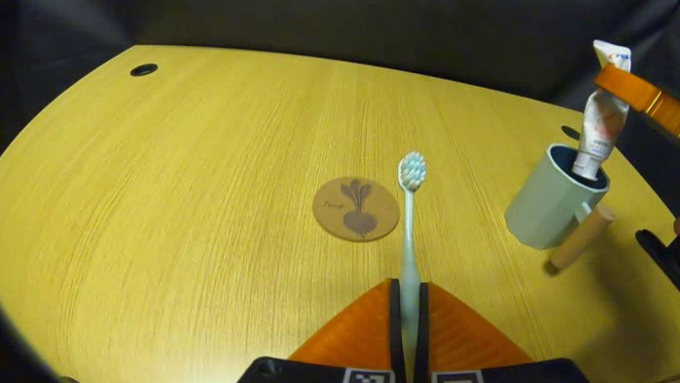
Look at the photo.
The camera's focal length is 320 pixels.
I need to know: is the wooden desktop at (180,191) over 0.7 meters from the camera?
[a] Yes
[b] No
[b]
Is the camera closer to the toothbrush at (409,240) than to the round coaster at (356,209)?
[a] No
[b] Yes
[b]
distance the toothbrush at (409,240) and the wooden desktop at (180,191)
[a] 0.48 meters
[b] 1.00 meters
[c] 0.23 meters
[c]
What's the depth to the pale green cup at (550,201)?
[a] 0.24 meters
[b] 0.46 meters
[c] 0.12 meters
[d] 0.06 meters
[a]
How far back from the lens is the spot at pixel (573,307)?
[a] 0.02 meters
[b] 0.05 meters
[c] 0.22 meters
[d] 0.10 meters
[c]
Distance of the spot at pixel (284,50) from the lens?
[a] 0.54 meters
[b] 0.17 meters
[c] 0.30 meters
[d] 0.98 meters
[a]
Note to self: check how much farther the spot at pixel (324,4) is from the camera than the spot at pixel (582,236).
[a] 0.26 meters
[b] 0.53 meters
[a]
How far away from the viewer does the spot at pixel (562,321) sit?
[a] 0.15 meters
[b] 0.30 meters
[c] 0.21 meters
[d] 0.44 meters
[c]
